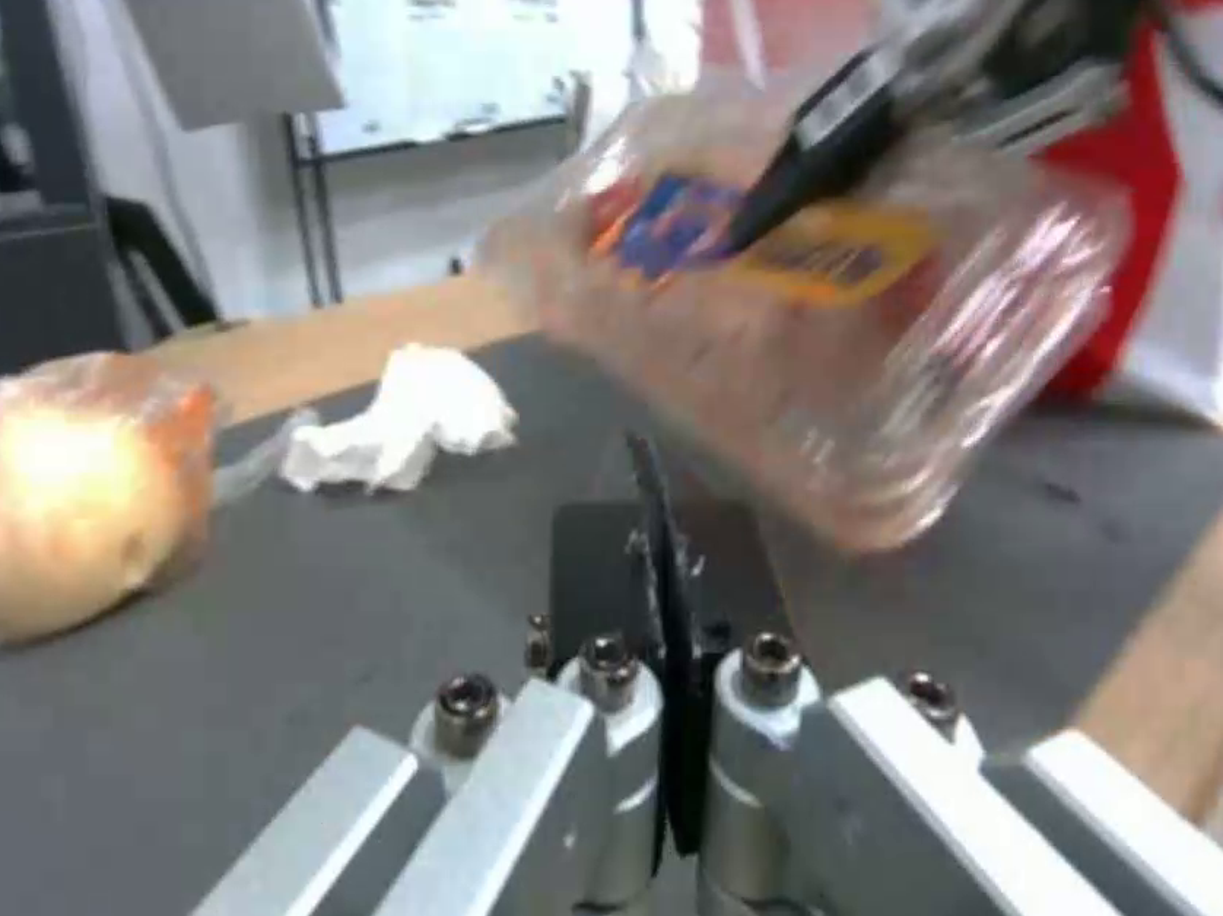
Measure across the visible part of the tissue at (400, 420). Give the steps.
Physical size ~ 10.8 cm
Edges: (279, 475), (494, 379)
Size in the image = sqrt((494 - 279)**2 + (475 - 379)**2) = 235 px
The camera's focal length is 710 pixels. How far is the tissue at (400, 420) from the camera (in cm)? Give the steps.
Depth = focal length * physical size / size in the image = 710 * 10.8 / 235 = 32.6 cm
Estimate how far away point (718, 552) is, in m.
0.114
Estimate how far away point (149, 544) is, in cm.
26.0
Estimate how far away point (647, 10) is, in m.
3.416
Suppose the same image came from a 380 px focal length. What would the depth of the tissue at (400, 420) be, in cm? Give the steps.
Depth = focal length * physical size / size in the image = 380 * 10.8 / 235 = 17.5 cm
